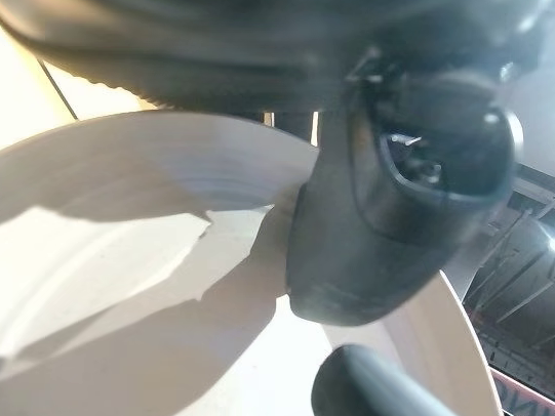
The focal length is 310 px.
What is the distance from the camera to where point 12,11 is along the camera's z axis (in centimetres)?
6.6

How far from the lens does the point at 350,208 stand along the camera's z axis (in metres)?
0.062

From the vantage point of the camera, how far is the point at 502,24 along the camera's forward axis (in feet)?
0.166

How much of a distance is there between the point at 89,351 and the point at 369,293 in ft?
0.261

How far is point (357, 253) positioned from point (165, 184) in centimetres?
6.5

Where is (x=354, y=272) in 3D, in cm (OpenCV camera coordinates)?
(1.7, 1.5, 7.0)

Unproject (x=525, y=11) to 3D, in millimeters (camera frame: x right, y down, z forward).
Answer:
(41, -32, 49)

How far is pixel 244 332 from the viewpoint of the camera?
0.346ft

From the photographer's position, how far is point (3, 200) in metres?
0.078

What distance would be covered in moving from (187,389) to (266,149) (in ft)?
0.253

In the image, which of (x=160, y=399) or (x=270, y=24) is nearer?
(x=270, y=24)

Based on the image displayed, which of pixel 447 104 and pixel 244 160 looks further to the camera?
pixel 244 160

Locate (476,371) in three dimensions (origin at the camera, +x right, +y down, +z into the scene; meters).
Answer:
(0.065, 0.054, 0.100)

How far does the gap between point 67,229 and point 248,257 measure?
2.15 inches

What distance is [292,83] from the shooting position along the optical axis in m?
0.063

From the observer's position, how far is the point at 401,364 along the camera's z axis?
0.112 metres

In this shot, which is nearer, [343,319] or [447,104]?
[447,104]

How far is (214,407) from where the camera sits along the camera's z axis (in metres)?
0.095

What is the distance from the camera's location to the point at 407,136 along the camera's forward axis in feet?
0.174

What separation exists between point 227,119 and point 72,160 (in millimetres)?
42
